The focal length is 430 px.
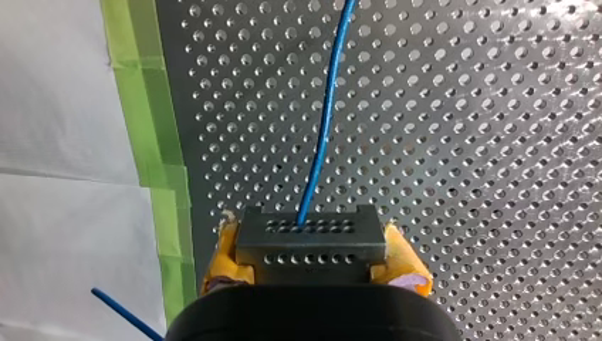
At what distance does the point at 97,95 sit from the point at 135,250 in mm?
173

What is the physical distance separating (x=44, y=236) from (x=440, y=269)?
44.0cm

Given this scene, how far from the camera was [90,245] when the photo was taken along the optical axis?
0.487 m

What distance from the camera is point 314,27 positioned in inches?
13.69

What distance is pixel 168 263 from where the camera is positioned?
18.55 inches

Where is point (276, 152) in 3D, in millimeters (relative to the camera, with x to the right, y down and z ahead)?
(-25, -28, 397)

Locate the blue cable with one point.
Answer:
(325, 120)

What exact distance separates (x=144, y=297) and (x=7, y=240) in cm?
17.8

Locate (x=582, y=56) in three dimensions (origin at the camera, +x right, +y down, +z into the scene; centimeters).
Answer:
(21.3, -9.6, 32.6)

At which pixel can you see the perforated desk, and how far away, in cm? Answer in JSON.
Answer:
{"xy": [460, 142], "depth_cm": 36.8}

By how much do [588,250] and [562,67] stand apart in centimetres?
17.2

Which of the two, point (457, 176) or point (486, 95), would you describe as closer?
point (486, 95)

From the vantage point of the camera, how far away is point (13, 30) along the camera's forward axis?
38.9 centimetres

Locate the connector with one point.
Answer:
(310, 239)

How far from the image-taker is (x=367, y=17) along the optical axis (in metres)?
0.339

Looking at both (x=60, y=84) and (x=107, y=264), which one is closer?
(x=60, y=84)

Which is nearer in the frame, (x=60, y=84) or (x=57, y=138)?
(x=60, y=84)

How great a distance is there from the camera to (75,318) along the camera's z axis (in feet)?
1.810

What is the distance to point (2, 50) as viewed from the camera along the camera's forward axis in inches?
15.74

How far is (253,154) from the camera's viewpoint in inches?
15.80
